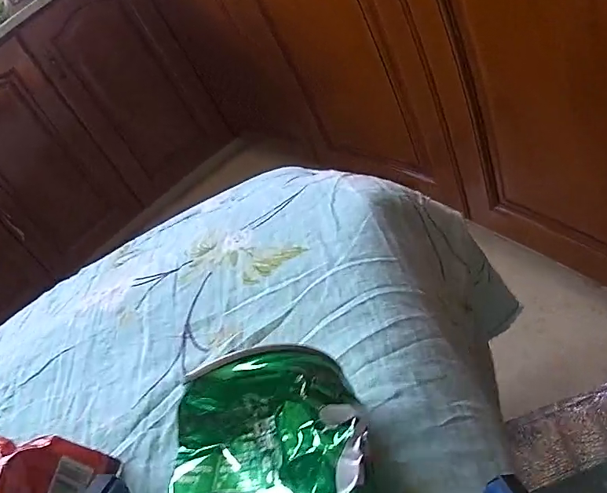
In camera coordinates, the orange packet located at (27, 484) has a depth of 14.7 cm.
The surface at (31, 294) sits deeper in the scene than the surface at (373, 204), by 101.5 cm.
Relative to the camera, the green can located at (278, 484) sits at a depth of 11.2 cm.
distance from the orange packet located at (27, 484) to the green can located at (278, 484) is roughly 11.1 cm
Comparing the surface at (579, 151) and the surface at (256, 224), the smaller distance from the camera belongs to the surface at (256, 224).
